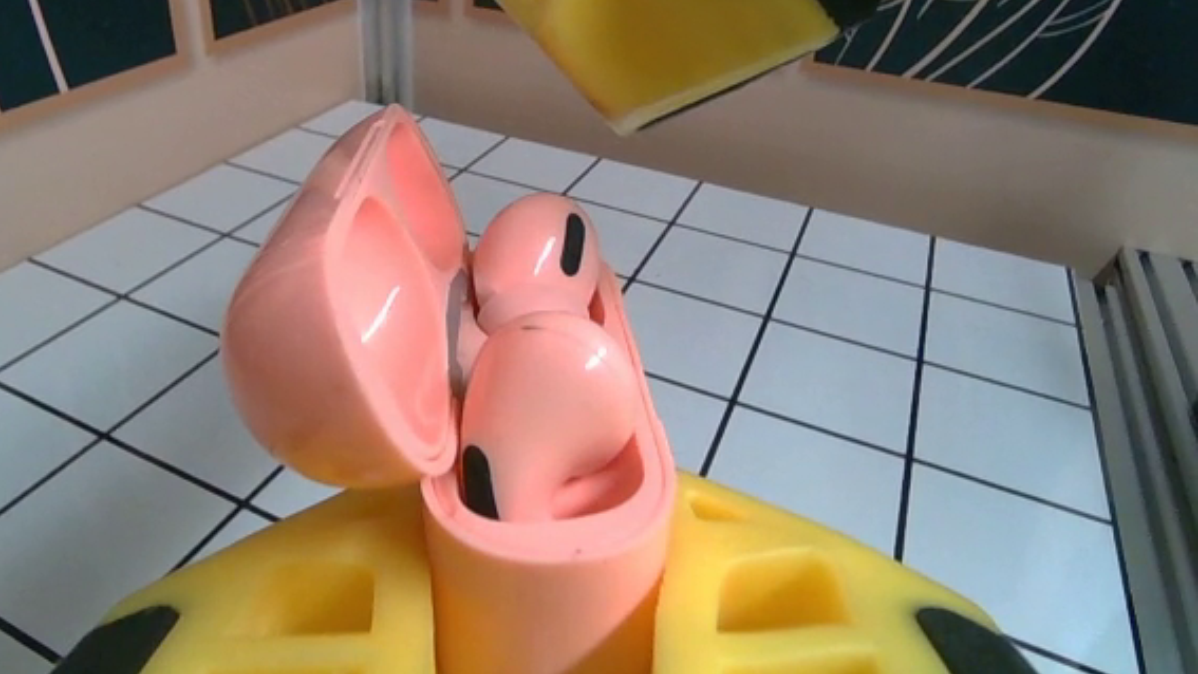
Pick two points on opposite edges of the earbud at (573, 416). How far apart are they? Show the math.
Real size: about 1.4 cm
Edge pixels: (461, 416), (634, 416)
Apparent size = 634 - 461 = 173 px
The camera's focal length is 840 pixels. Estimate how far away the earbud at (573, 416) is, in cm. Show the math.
Distance from the camera = focal length * real size / apparent size = 840 * 1.4 / 173 = 6.8 cm
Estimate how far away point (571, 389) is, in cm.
6.6
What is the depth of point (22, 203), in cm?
59.8
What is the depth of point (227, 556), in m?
0.069
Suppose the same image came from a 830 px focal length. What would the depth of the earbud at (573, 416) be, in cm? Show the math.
Distance from the camera = focal length * real size / apparent size = 830 * 1.4 / 173 = 6.7 cm
